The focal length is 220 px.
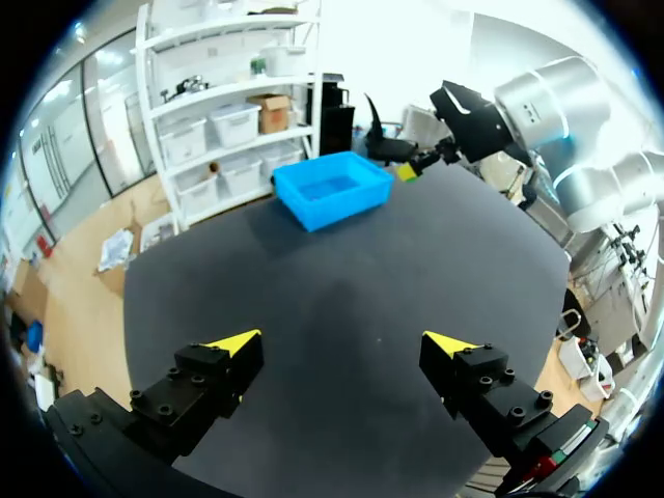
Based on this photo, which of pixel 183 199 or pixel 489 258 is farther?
pixel 183 199

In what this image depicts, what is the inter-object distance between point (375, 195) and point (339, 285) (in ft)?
0.782

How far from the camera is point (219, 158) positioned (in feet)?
4.215

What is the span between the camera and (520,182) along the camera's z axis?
1.391 meters

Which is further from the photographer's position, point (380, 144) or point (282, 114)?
point (380, 144)

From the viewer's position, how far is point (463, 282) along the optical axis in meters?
0.377

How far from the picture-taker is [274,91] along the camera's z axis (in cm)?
140.3

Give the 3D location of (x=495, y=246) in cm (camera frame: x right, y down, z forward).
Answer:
(39.5, -2.0, 46.2)

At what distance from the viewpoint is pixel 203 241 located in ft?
1.277

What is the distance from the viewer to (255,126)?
3.709 ft

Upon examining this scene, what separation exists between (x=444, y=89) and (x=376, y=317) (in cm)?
34.3

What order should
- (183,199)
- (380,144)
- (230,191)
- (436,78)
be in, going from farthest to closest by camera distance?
(436,78) → (380,144) → (230,191) → (183,199)

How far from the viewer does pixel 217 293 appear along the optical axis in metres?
0.318

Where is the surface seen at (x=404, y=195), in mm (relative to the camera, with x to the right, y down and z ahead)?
(169, -158, 562)

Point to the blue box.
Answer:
(332,189)

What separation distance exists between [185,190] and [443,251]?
1.530m

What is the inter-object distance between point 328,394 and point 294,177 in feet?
1.505

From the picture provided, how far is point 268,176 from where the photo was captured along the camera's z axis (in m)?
1.511
